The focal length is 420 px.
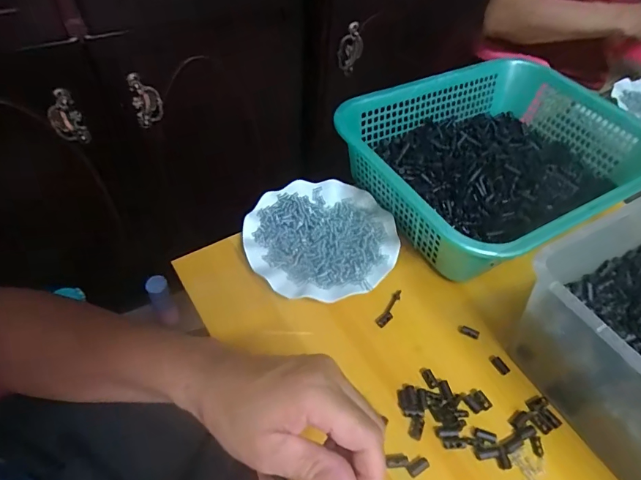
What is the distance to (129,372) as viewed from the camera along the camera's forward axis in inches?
11.54

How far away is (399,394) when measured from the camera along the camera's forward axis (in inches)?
16.09

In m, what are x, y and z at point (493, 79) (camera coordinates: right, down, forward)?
(0.277, -0.257, 0.671)

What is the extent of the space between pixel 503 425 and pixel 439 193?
0.271 m

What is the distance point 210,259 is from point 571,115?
1.907ft

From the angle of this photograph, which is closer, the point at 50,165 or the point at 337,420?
the point at 337,420

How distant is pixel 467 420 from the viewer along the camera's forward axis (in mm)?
393

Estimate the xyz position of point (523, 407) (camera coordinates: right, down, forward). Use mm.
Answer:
(197, 163, 407)

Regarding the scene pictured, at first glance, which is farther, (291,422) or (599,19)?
(599,19)

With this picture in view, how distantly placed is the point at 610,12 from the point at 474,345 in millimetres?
773

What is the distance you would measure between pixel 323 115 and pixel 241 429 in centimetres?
67.8

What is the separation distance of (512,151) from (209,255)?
17.73 inches

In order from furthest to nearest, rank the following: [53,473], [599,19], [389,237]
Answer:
[599,19], [389,237], [53,473]

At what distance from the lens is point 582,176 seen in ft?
1.995

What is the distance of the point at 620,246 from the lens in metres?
0.453

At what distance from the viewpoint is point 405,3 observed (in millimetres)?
749

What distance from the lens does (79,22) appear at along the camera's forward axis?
525 mm

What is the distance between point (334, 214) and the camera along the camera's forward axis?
53.5 centimetres

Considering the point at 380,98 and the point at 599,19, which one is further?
the point at 599,19

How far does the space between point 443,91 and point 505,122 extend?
140mm

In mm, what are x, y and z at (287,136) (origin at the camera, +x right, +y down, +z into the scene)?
(-67, -210, 848)

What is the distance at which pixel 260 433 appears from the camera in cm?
24.4

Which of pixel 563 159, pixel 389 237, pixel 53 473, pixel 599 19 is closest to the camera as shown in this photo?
pixel 53 473
